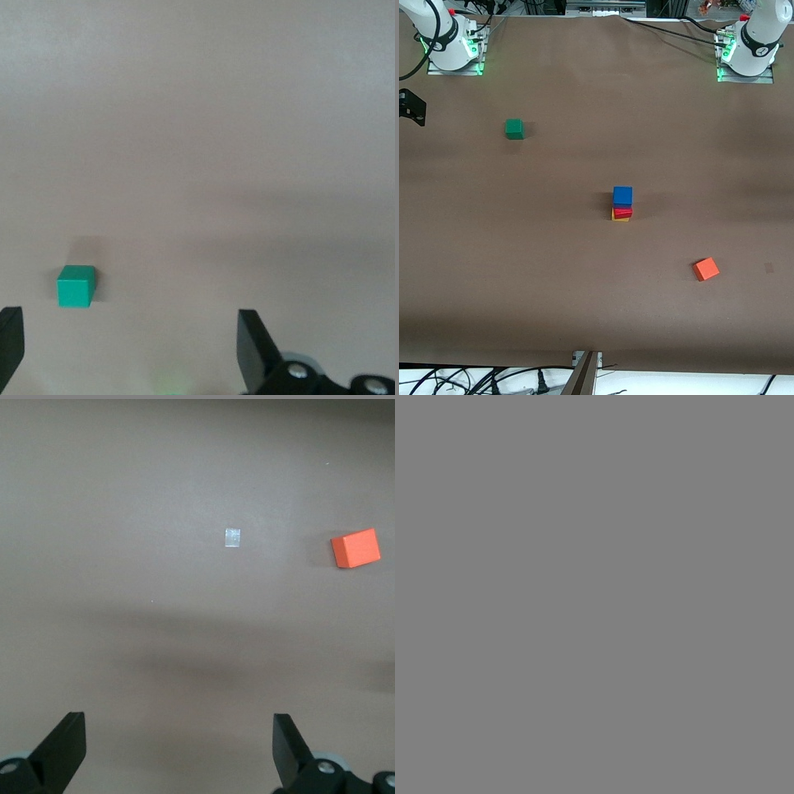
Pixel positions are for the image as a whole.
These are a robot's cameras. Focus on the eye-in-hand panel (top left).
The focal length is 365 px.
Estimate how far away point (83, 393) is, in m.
0.669
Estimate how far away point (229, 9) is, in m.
0.509
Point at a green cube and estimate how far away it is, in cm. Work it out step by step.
Location: (74, 286)
Edges: (76, 265), (76, 307)
Apparent size = 307 − 265 = 42 px
Actual size ≈ 6.7 cm
Distance from the camera = focal length × actual size / apparent size = 365 × 6.7 / 42 = 58.2 cm
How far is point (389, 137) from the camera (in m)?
0.549
